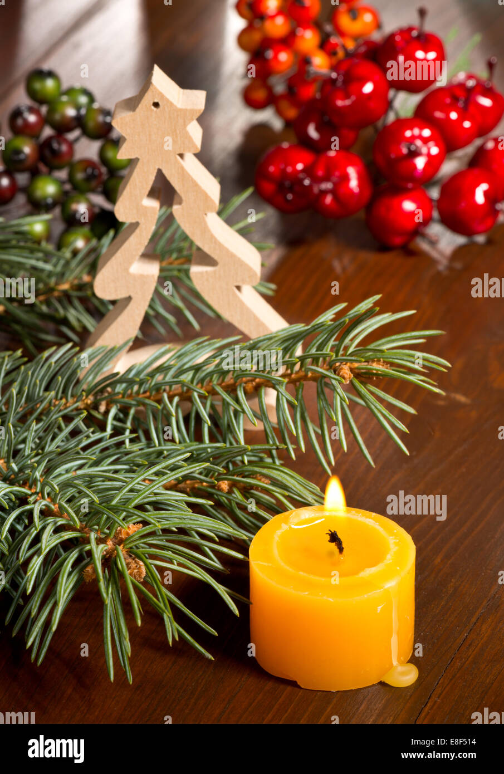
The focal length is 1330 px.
How much distance separates the camera from the lit candle at [333, 596]?
[a] 41 centimeters
[b] 28 centimeters
[c] 61 centimeters
[d] 89 centimeters
b
How much distance separates the camera from the surface at [223, 637]?
[a] 30 centimeters
[b] 21 centimeters
a
How much distance separates the camera from the red berry at [412, 57]?
[a] 24 centimeters
[b] 14 centimeters
[c] 43 centimeters
[d] 77 centimeters
c
How much distance separates the camera from the surface at [328, 175]?
[a] 42 centimeters
[b] 22 centimeters
a
